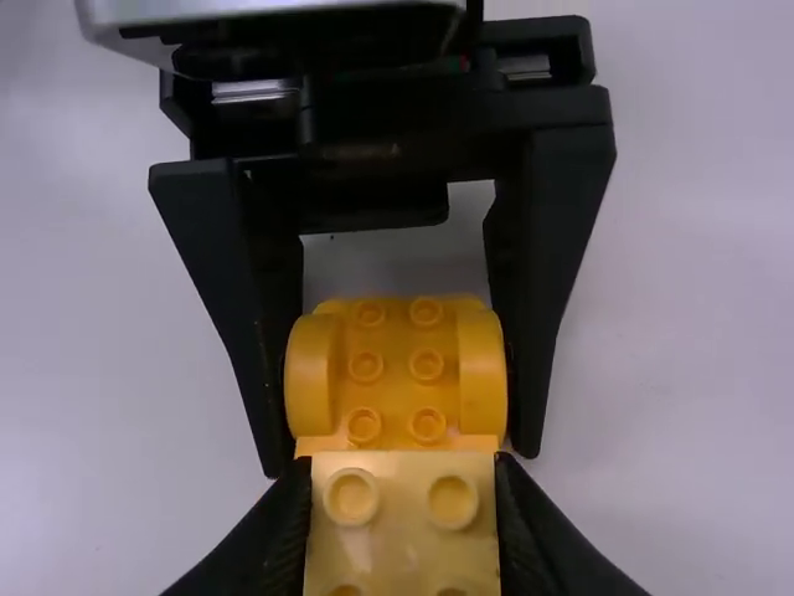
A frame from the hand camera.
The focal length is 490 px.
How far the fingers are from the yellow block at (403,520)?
8 millimeters
